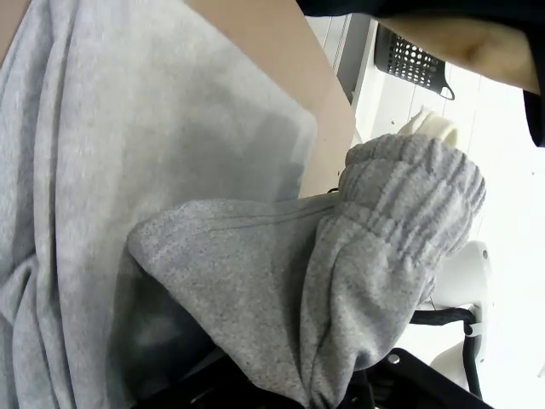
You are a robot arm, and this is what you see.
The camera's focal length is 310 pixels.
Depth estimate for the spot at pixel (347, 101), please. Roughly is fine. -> Roughly 0.53 metres
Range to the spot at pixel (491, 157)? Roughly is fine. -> Roughly 1.35 metres
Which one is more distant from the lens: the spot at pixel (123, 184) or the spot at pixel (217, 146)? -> The spot at pixel (217, 146)
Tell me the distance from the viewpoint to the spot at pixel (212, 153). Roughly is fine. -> Roughly 0.19 metres
